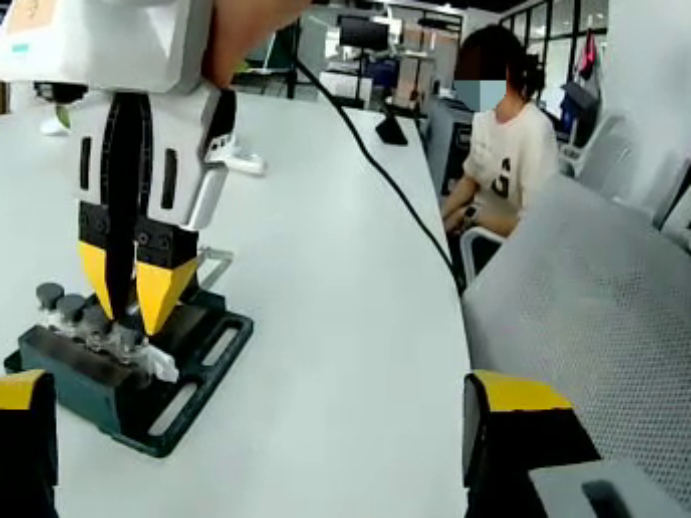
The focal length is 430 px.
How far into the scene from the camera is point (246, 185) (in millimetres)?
651

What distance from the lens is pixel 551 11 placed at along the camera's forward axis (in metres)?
3.797

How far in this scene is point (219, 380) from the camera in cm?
27.7

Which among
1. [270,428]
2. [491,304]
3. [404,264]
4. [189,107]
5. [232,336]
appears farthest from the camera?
[404,264]

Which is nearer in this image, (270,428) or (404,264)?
(270,428)

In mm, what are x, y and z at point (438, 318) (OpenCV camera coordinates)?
(93, 59, 408)

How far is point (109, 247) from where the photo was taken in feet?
0.628

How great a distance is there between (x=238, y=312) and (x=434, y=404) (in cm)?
18.2

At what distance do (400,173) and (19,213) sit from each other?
69.3cm

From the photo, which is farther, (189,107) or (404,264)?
(404,264)

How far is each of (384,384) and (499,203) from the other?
1.044m

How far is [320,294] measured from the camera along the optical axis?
0.412 m

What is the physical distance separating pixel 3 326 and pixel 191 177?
23.1 cm

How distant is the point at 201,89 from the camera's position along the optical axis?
0.165 metres

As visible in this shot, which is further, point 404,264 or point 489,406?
point 404,264

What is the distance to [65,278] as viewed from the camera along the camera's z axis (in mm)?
331

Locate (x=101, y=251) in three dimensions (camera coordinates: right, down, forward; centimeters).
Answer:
(-12.3, -0.1, 19.1)

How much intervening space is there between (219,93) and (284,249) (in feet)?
1.031

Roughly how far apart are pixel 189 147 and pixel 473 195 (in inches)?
50.55

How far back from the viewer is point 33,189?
1.594 ft

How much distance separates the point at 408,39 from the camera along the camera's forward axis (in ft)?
15.161

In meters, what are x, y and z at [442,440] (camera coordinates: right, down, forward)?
(0.072, 0.125, 0.269)

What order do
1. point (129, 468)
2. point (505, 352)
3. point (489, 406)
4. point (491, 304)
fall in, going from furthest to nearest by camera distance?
point (491, 304), point (505, 352), point (129, 468), point (489, 406)
